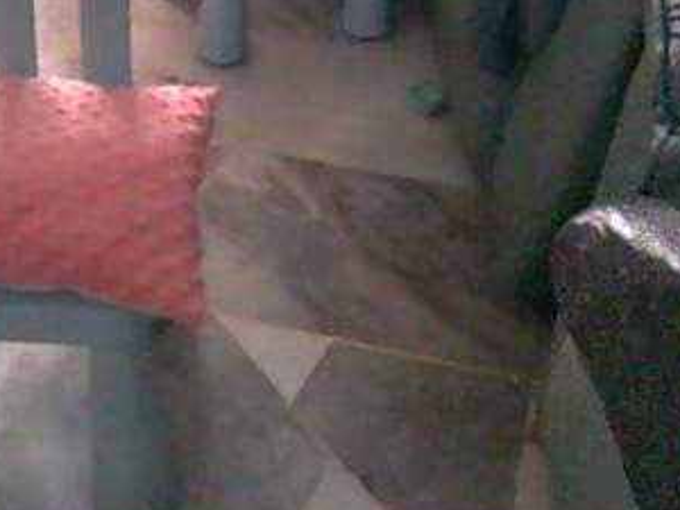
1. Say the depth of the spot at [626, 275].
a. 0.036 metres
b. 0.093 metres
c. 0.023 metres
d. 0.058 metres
b.
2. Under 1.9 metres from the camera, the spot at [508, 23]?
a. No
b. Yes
b.
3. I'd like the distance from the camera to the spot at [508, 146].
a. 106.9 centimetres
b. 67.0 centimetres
a.
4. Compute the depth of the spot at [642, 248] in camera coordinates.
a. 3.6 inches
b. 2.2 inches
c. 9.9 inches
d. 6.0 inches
a.
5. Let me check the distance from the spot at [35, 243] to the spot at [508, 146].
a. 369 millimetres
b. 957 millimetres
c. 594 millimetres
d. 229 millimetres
c.
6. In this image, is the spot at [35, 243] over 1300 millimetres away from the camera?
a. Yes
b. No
b.
